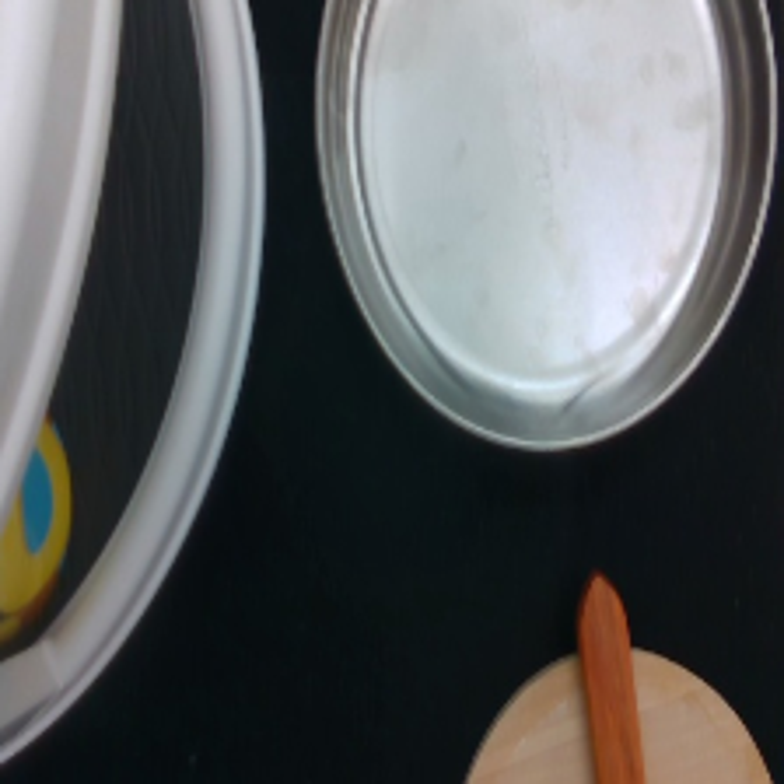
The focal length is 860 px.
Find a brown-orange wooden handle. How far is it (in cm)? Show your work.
Pixel: (610, 680)
Endpoints: (582, 682), (630, 677)
Apparent span = sqrt((630 - 582)^2 + (682 - 677)^2) = 48 px
Physical span ≈ 1.7 cm
Depth = focal length * physical span / apparent span = 860 * 1.7 / 48 = 30.5 cm
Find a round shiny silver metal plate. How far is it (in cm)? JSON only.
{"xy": [544, 211], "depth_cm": 32.3}
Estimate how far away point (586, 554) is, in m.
0.321
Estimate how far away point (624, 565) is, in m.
0.321
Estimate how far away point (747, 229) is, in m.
0.319
